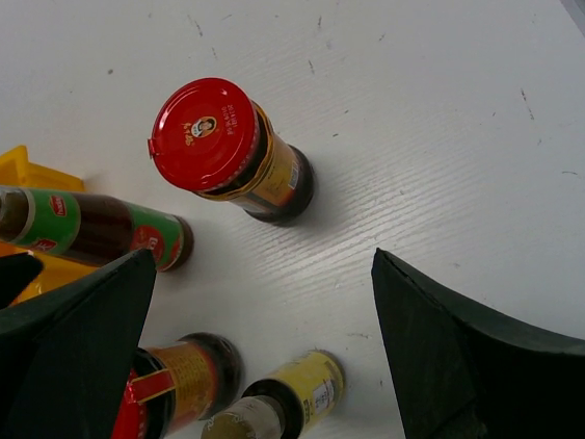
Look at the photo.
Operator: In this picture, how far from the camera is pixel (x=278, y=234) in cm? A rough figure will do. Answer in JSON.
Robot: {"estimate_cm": 34}
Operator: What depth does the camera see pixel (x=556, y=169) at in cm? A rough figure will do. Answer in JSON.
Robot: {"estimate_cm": 29}
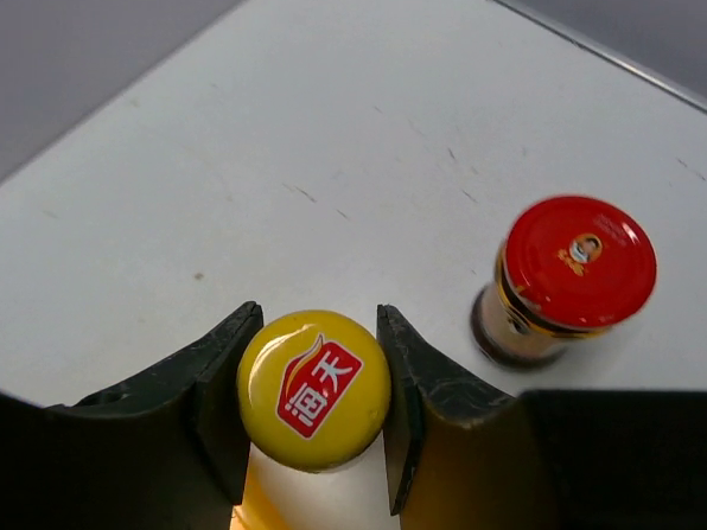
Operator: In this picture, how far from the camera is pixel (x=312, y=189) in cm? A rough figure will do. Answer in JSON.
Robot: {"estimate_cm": 39}
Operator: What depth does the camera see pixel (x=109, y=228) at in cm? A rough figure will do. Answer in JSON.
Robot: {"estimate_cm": 40}
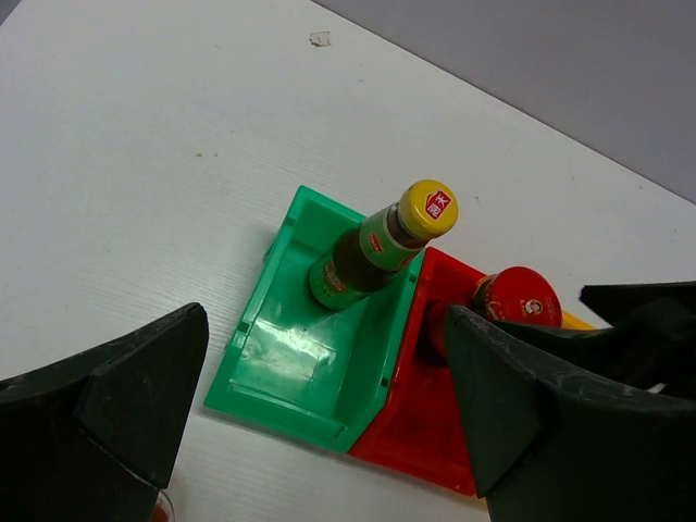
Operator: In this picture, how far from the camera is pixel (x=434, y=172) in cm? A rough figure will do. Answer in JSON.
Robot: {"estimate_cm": 50}
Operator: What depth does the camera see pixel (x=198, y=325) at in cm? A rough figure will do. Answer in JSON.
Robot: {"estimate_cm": 14}
